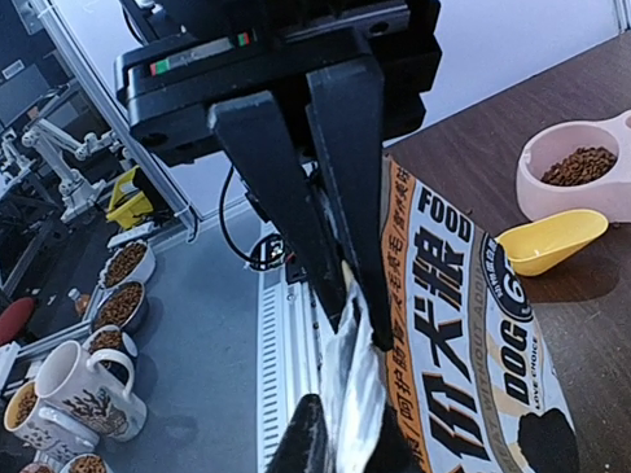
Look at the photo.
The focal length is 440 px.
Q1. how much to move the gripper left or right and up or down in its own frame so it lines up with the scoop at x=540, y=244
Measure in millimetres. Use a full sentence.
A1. The gripper should go 210 millimetres to the right and 146 millimetres down.

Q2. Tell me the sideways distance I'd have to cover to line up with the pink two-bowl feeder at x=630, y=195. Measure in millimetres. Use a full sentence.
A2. The side offset from the fingertips to the pink two-bowl feeder at x=630, y=195 works out to 318 millimetres to the right.

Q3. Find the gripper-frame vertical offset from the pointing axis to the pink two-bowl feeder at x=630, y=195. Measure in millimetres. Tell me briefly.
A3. You'd move 94 millimetres down.

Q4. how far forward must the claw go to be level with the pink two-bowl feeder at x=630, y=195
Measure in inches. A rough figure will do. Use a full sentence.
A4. For the fingertips to be even with the pink two-bowl feeder at x=630, y=195, the arm must advance 12 inches.

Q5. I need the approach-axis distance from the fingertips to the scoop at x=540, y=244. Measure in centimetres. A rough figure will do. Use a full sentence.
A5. Moving straight along its axis, the tool tip reaches the level of the scoop at x=540, y=244 after 29 centimetres.

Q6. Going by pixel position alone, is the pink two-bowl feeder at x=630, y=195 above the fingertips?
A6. Yes.

